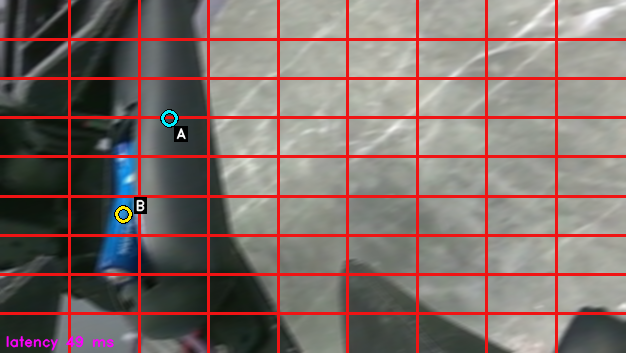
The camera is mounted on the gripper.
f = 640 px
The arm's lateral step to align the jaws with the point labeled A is 1 cm left.
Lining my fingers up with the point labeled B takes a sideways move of 2 cm left.
